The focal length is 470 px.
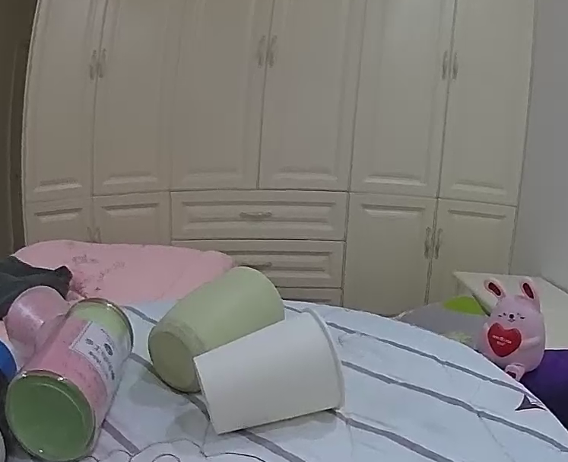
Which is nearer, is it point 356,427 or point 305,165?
point 356,427

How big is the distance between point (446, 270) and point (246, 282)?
72.94 inches

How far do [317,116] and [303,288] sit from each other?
0.771 m

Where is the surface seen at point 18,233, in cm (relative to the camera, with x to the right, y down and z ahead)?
(-216.7, -12.7, 339.4)

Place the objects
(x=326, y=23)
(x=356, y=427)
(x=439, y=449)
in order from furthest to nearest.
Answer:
(x=326, y=23)
(x=356, y=427)
(x=439, y=449)

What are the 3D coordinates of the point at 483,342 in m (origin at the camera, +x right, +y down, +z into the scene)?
(0.314, 0.172, 0.679)

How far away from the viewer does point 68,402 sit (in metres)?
0.248

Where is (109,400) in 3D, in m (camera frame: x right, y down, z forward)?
(-0.122, 0.104, 0.287)

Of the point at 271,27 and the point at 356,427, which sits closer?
the point at 356,427

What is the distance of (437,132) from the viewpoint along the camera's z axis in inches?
78.73

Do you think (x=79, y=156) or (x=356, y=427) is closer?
(x=356, y=427)

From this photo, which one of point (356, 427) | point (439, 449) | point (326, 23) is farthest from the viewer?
point (326, 23)

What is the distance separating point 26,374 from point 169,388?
0.431 feet

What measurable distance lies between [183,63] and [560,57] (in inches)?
62.74

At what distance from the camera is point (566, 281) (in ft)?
4.997

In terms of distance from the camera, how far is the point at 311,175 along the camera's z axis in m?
2.052

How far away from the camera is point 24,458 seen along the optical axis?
0.253m

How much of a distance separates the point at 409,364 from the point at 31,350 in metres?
0.338

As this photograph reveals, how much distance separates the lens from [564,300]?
1426 millimetres

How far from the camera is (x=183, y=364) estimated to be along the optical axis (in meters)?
0.334

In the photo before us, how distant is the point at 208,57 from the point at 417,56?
2.965 ft

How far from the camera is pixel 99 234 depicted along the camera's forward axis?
2.126 metres

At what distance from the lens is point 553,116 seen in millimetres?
1703
